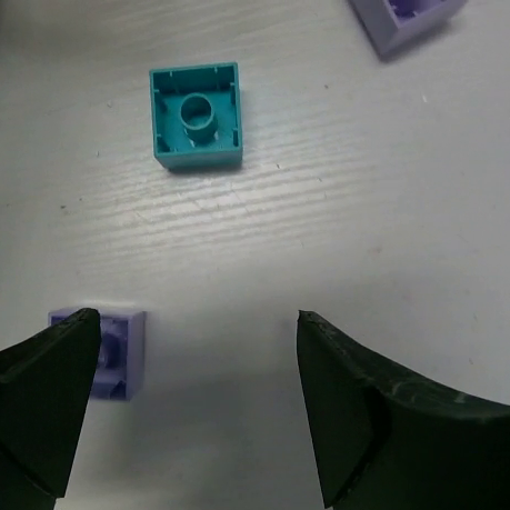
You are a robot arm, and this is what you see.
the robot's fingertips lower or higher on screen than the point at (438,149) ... lower
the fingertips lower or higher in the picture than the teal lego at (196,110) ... lower
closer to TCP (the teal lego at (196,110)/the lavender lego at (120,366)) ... the lavender lego
